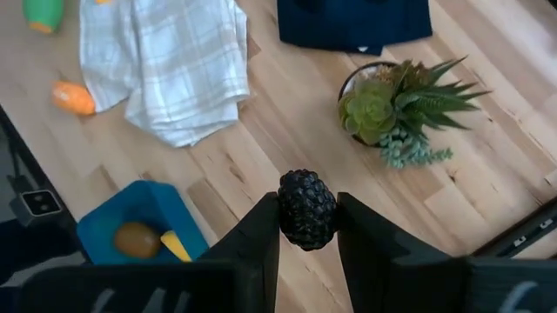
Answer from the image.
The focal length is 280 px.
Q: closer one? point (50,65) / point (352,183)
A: Point (352,183), by the look of it.
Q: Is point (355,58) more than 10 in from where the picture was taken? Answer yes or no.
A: Yes
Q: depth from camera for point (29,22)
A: About 16.9 in from the camera.
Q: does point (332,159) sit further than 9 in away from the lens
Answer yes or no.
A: Yes
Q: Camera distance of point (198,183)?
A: It's 16.7 in away.
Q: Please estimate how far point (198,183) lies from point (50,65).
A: Straight line: 13.0 in.
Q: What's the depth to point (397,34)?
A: Looks like 15.0 in.
